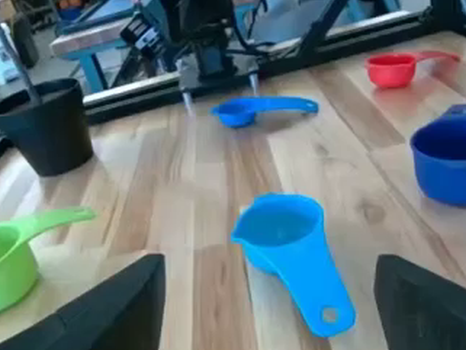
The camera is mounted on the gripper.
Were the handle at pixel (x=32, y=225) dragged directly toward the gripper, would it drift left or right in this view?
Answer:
right
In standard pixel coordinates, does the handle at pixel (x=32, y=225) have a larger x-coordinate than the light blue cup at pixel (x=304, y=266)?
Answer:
no
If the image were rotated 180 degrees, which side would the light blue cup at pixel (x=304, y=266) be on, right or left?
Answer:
left
